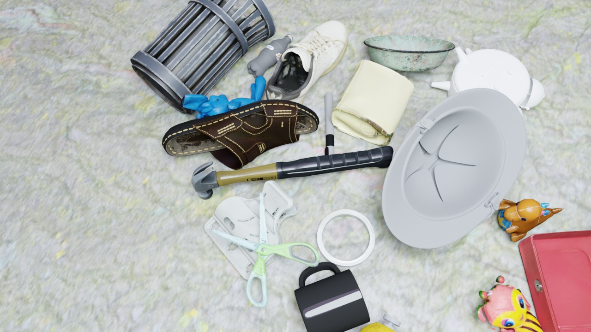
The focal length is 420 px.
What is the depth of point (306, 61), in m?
0.729
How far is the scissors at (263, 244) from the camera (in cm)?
63.6
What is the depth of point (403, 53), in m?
0.739
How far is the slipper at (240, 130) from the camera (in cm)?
71.6
